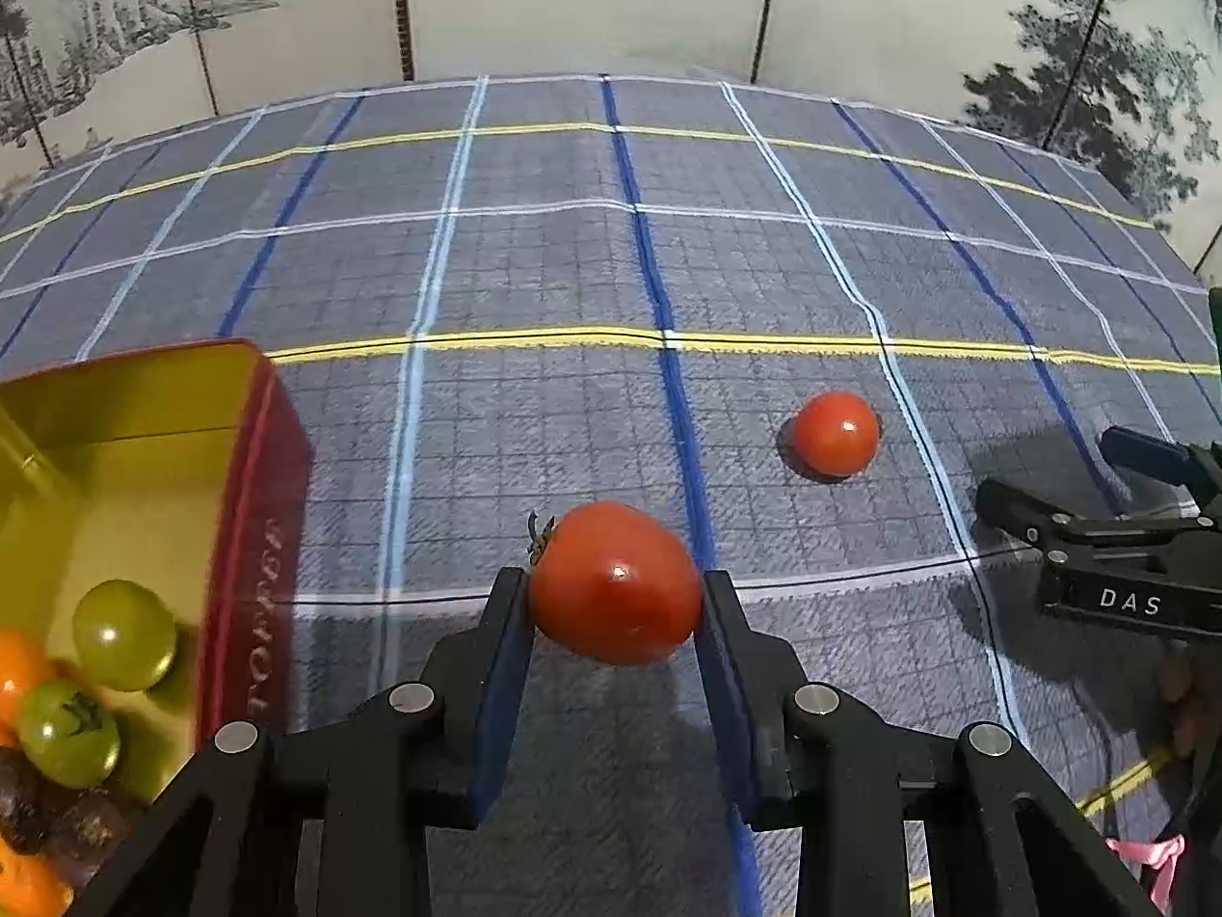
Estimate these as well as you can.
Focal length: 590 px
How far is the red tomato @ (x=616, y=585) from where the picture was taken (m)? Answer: I'd say 0.100 m.
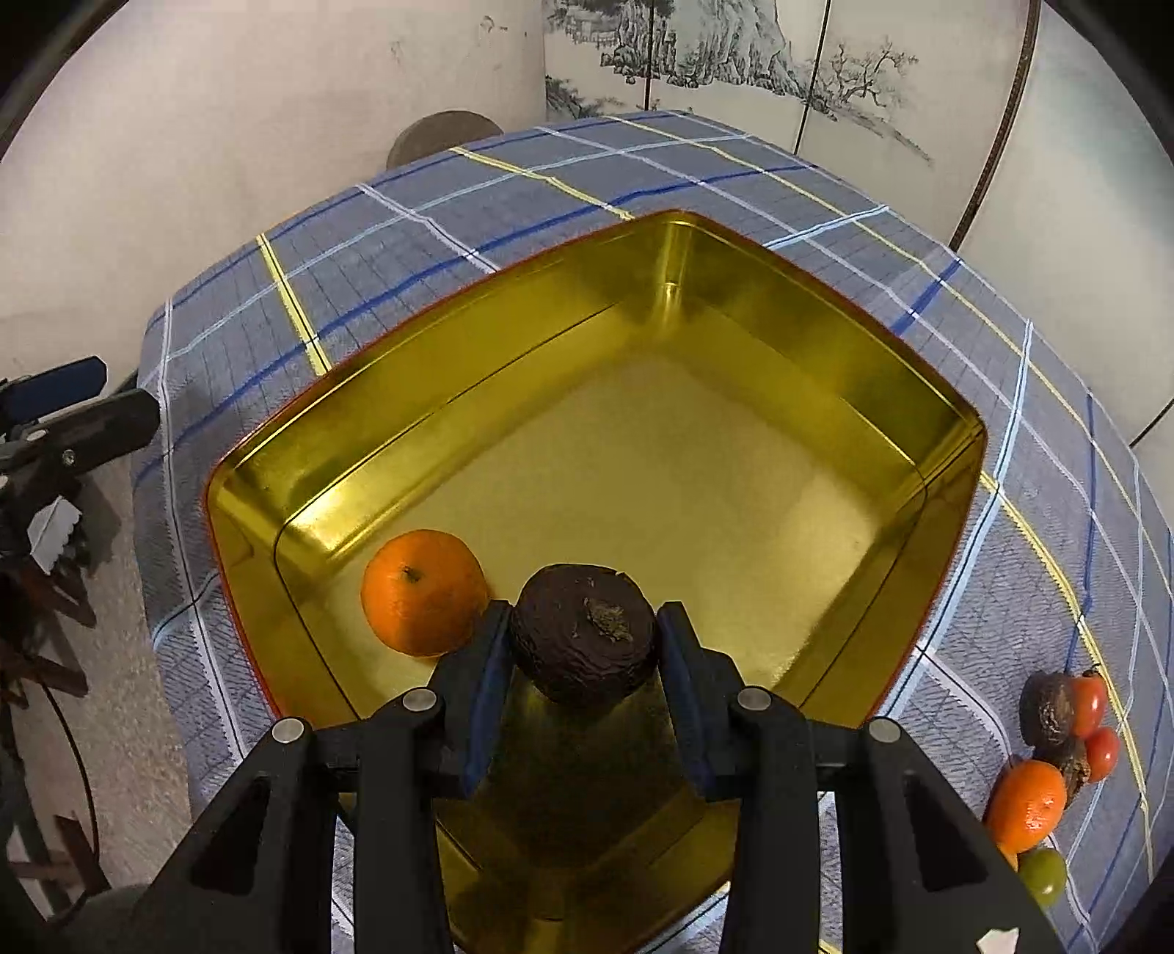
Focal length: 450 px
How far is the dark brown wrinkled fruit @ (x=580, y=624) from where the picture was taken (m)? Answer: I'd say 0.102 m.
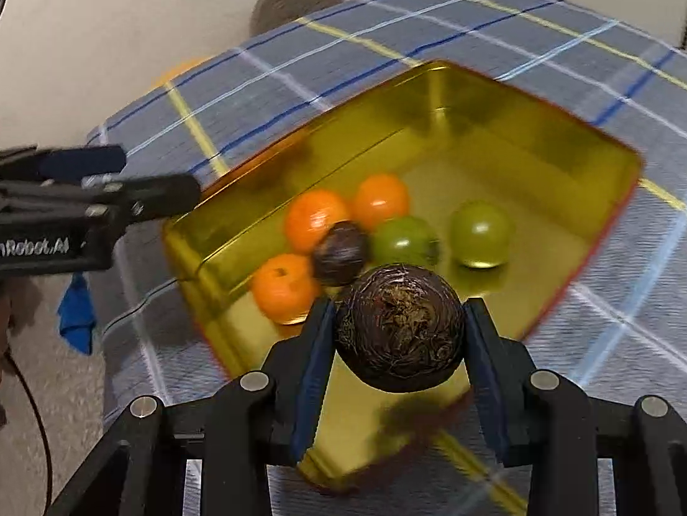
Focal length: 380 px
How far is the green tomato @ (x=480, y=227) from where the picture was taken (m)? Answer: I'd say 0.190 m.
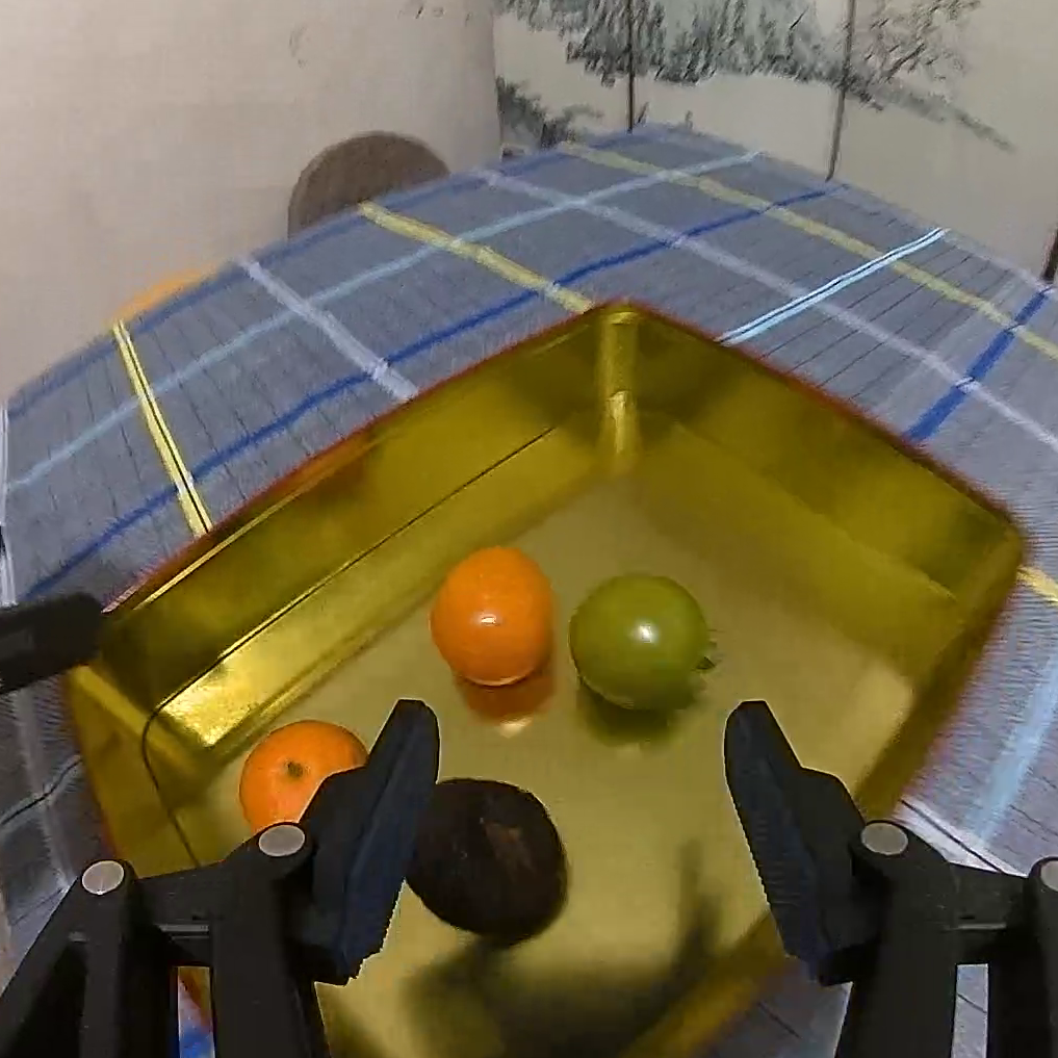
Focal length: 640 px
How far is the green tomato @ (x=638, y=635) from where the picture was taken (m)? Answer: I'd say 0.159 m.
